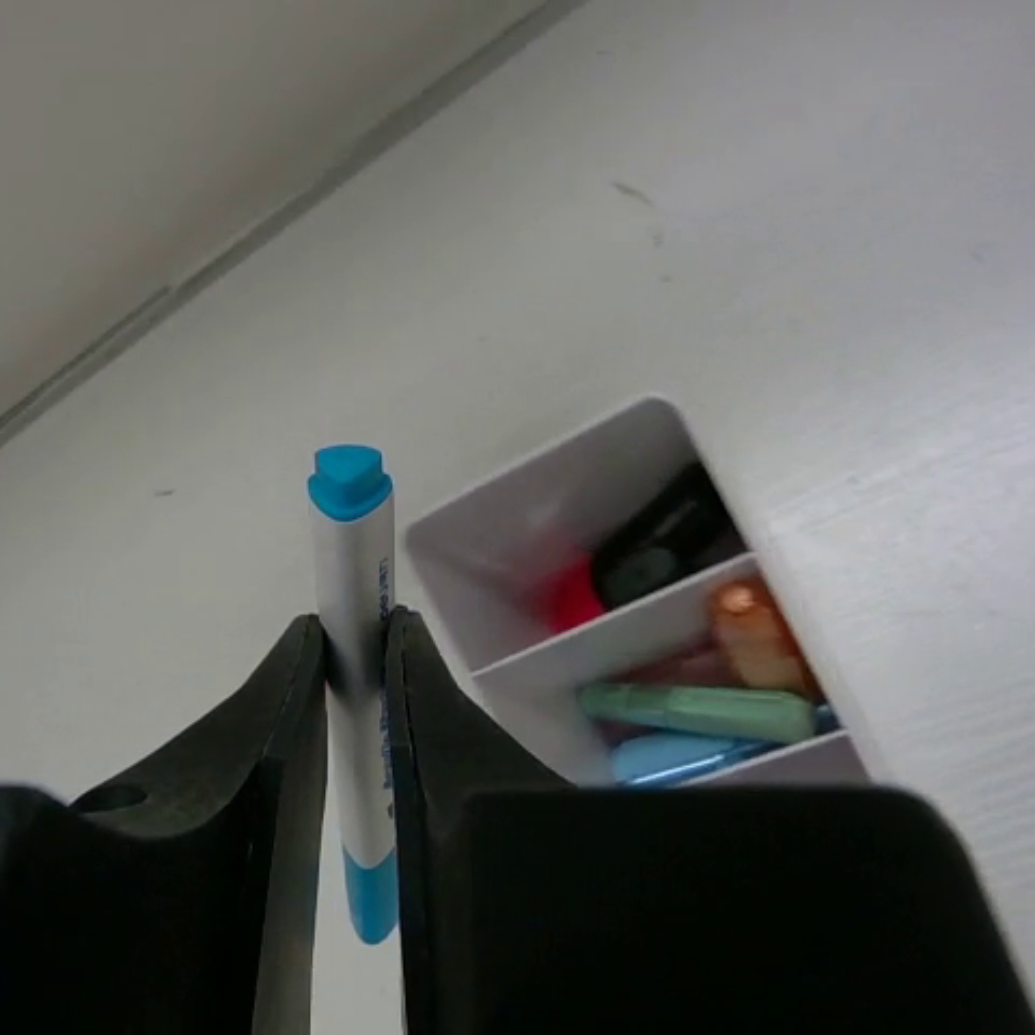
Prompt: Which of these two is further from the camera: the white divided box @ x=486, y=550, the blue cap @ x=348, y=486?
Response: white divided box

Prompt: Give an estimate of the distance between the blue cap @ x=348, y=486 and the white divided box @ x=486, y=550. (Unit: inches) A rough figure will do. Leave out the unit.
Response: 7

